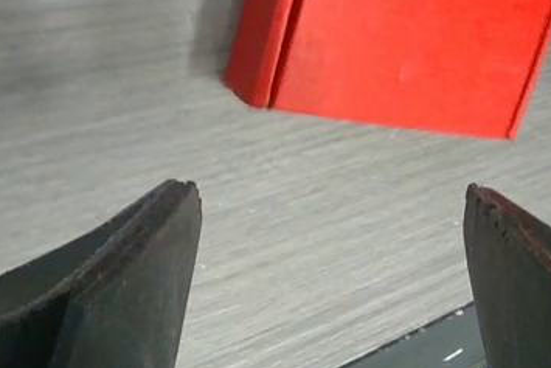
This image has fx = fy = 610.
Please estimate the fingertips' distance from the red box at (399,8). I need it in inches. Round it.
roughly 3 inches
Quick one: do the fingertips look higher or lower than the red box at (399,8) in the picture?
lower
